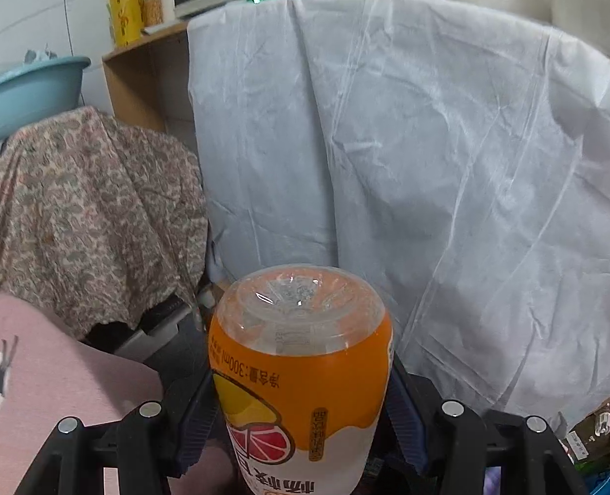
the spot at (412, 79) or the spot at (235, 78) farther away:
spot at (235, 78)
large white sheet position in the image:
(449, 163)
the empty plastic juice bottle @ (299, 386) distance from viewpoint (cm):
6.7
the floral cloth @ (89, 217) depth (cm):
52.2
